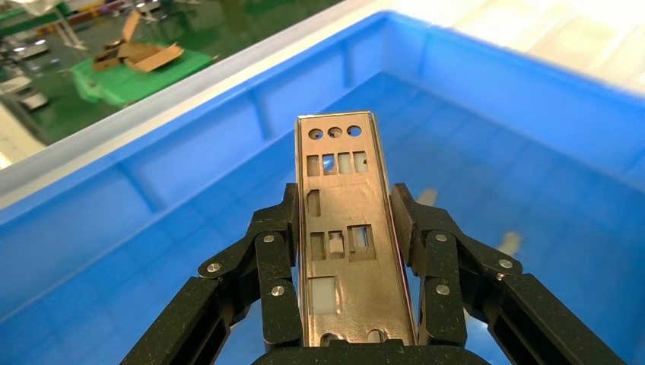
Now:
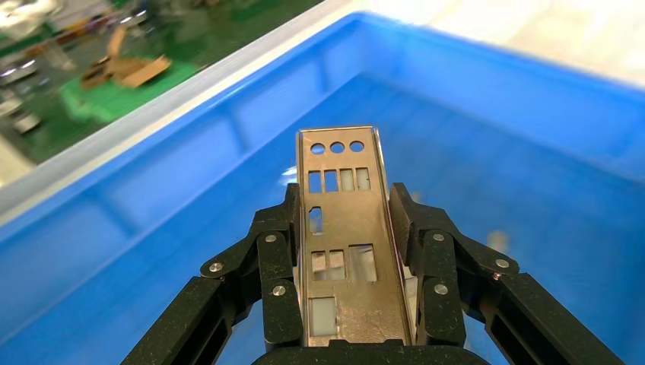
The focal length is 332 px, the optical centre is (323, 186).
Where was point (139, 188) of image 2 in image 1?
[164, 168]
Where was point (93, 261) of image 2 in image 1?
[114, 235]
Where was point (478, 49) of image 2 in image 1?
[503, 55]
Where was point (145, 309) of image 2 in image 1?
[164, 285]
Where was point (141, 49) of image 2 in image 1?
[153, 35]
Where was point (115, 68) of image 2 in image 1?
[127, 52]
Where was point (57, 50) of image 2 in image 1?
[68, 31]
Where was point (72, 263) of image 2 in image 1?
[95, 236]
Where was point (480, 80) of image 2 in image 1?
[501, 85]
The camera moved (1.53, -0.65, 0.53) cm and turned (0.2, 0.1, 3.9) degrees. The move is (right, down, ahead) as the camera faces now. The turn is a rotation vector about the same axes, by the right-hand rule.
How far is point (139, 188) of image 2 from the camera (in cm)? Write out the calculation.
Same point in image 1: (164, 168)
Lens distortion: small
Corrected for the turn = (164, 168) rotated by (-0.2, -0.1, -3.9) degrees = (162, 180)
Shift in x = 162 - 139 = 23 px
Pixels from centre = 162 - 323 = -161 px
Depth = (focal length · move right - pixels from centre · move ahead) / shift = (332 · 1.53 - (-161) · 0.53) / 23 = (507.96 - (-85.33)) / 23 = 593.29 / 23 = 25.8 cm
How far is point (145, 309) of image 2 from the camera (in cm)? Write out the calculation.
Same point in image 1: (164, 285)
Lens distortion: small
Corrected for the turn = (164, 285) rotated by (-0.2, -0.1, -3.9) degrees = (170, 297)
Shift in x = 170 - 145 = 25 px
Pixels from centre = 170 - 323 = -153 px
Depth = (focal length · move right - pixels from centre · move ahead) / shift = (332 · 1.53 - (-153) · 0.53) / 25 = (507.96 - (-81.09)) / 25 = 589.05 / 25 = 23.6 cm
